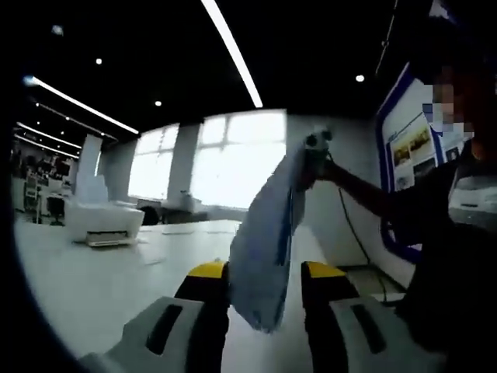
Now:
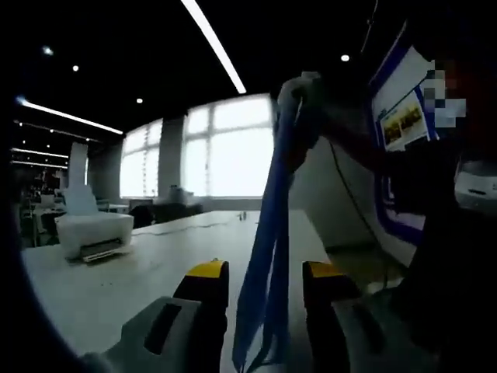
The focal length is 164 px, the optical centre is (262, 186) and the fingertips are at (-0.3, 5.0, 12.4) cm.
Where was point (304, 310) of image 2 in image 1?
[302, 311]
